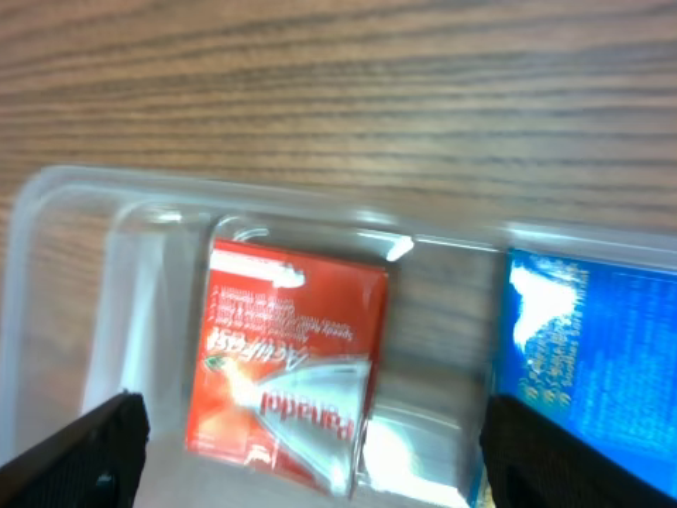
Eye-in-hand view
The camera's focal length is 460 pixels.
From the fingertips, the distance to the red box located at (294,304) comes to 8.0cm.
